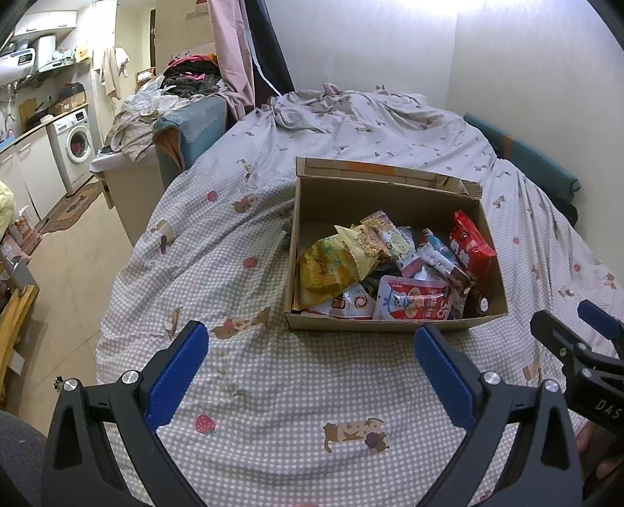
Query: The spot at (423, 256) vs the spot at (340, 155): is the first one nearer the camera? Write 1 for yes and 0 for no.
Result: 1
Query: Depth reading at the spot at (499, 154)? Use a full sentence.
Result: The spot at (499, 154) lies at roughly 1021 millimeters from the camera.
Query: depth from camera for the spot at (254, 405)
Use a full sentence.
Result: The camera is separated from the spot at (254, 405) by 226 millimeters.
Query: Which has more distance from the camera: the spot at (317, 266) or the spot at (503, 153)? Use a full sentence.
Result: Out of the spot at (503, 153) and the spot at (317, 266), the one further from the camera is the spot at (503, 153).
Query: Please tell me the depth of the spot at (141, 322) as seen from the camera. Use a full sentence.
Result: From the lens, the spot at (141, 322) is about 282 millimeters away.
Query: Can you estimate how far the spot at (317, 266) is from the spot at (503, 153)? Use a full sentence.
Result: The segment joining the spot at (503, 153) and the spot at (317, 266) has a length of 1392 millimeters.
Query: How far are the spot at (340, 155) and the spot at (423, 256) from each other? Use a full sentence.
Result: The distance separating the spot at (340, 155) and the spot at (423, 256) is roughly 536 millimeters.
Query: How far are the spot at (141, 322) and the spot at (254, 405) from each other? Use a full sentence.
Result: The actual distance between the spot at (141, 322) and the spot at (254, 405) is close to 200 millimeters.
